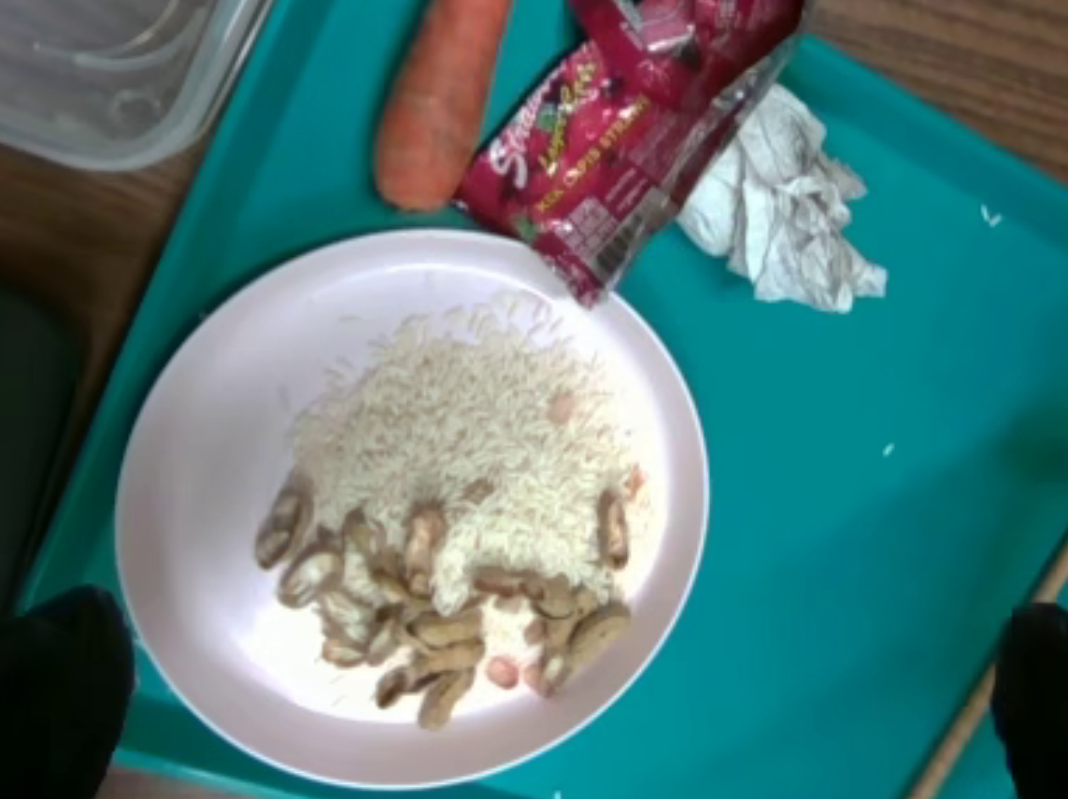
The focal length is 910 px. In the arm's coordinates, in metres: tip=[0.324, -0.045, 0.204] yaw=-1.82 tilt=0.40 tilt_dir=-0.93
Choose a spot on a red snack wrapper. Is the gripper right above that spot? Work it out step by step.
Red snack wrapper: at (578, 183)
Spot straight below the gripper: (396, 328)
Error right in the picture ≈ 0.055 m
Error up in the picture ≈ 0.046 m
Picture right, in the arm's axes = (cos(yaw), sin(yaw)) = (cos(-1.82), sin(-1.82)) = (-0.247, -0.969)
Picture up, in the arm's axes = (-sin(yaw), cos(yaw)) = (0.969, -0.247)
Move = error right · picture right + error up · picture up = 0.055 · (-0.247, -0.969) + 0.046 · (0.969, -0.247) = (0.031, -0.065) m
Goal = tip + move = (0.324, -0.045) + (0.031, -0.065) = (0.355, -0.110) m
Length of the move = √(0.031² + (-0.065)²) = 0.072 m
Lined up (within 0.02 m)? 0.072 ≥ 0.02, so no
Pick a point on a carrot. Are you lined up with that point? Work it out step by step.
Carrot: at (435, 107)
Spot straight below the gripper: (396, 328)
Error right in the picture ≈ 0.010 m
Error up in the picture ≈ 0.067 m
Picture right, in the arm's axes = (cos(yaw), sin(yaw)) = (cos(-1.82), sin(-1.82)) = (-0.247, -0.969)
Picture up, in the arm's axes = (-sin(yaw), cos(yaw)) = (0.969, -0.247)
Move = error right · picture right + error up · picture up = 0.010 · (-0.247, -0.969) + 0.067 · (0.969, -0.247) = (0.062, -0.026) m
Goal = tip + move = (0.324, -0.045) + (0.062, -0.026) = (0.386, -0.071) m
Length of the move = √(0.062² + (-0.026)²) = 0.067 m
Lined up (within 0.02 m)? 0.067 ≥ 0.02, so no
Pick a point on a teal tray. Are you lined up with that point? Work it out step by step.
Teal tray: at (920, 416)
Spot straight below the gripper: (396, 328)
Error right in the picture ≈ 0.199 m
Error up in the picture ≈ -0.041 m
Picture right, in the arm's axes = (cos(yaw), sin(yaw)) = (cos(-1.82), sin(-1.82)) = (-0.247, -0.969)
Picture up, in the arm's axes = (-sin(yaw), cos(yaw)) = (0.969, -0.247)
Move = error right · picture right + error up · picture up = 0.199 · (-0.247, -0.969) + (-0.041) · (0.969, -0.247) = (-0.089, -0.183) m
Goal = tip + move = (0.324, -0.045) + (-0.089, -0.183) = (0.235, -0.228) m
Length of the move = √((-0.089)² + (-0.183)²) = 0.203 m
Lined up (within 0.02 m)? 0.203 ≥ 0.02, so no
